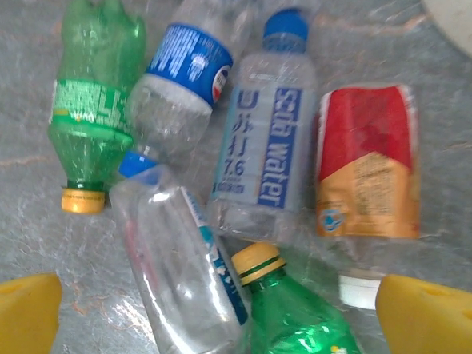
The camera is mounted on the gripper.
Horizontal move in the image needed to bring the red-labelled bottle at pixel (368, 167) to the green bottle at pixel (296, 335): left.
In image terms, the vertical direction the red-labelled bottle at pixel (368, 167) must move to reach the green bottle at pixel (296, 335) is down.
